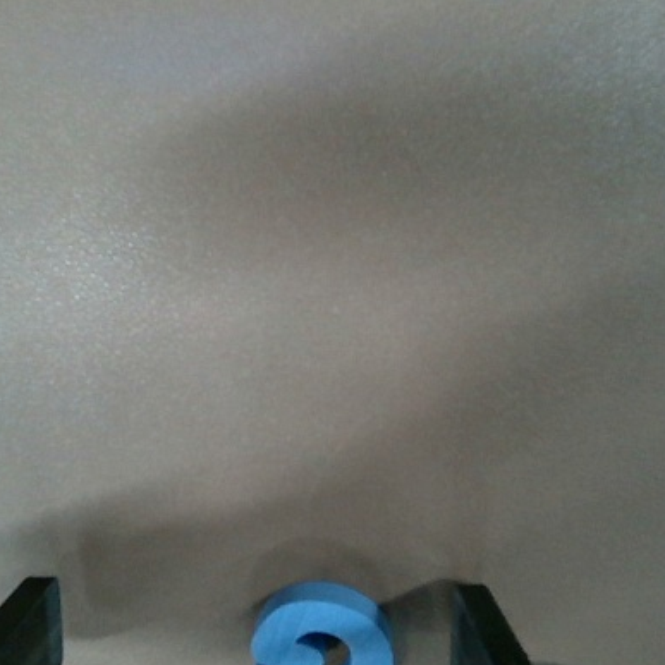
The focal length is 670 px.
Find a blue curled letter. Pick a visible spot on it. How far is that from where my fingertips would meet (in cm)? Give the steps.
Where the fingertips would meet: at (257, 614), depth ≈ 16.4 cm
Blue curled letter: at (311, 614), depth ≈ 14.4 cm
Ahead = object depth − fingertip depth = 14.4 − 16.4 = -2.0 cm
Right of the fingertips ≈ 1.3 cm
Down from the fingertips ≈ -0.8 cm
Total distance = √(ahead² + right² + down²) = √((-2.0)² + 1.3² + (-0.8)²) = 2.5 cm
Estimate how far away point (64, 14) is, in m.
0.126
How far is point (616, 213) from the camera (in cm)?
12.9
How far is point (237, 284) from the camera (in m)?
0.135
